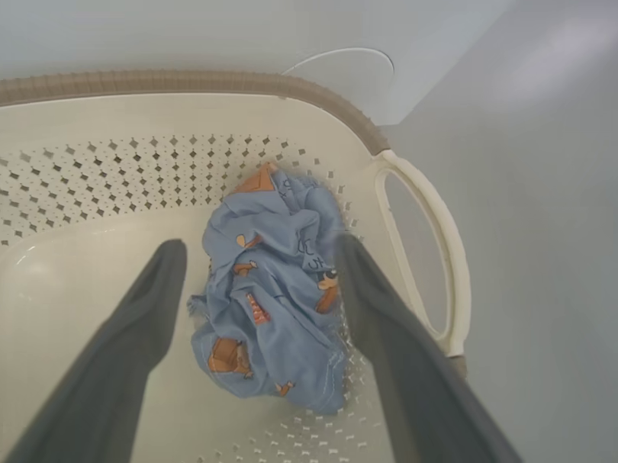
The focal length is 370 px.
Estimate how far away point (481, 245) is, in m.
0.382
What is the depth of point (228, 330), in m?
0.234
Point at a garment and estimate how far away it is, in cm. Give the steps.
Pixel: (266, 342)
Edge pixels: (264, 165), (268, 394)
Size in pixels = √((268 - 264)² + (394 - 165)²) = 229 px
True size ≈ 15.7 cm
Distance from the camera = focal length × true size / size in pixels = 370 × 15.7 / 229 = 25.4 cm
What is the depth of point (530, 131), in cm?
45.7
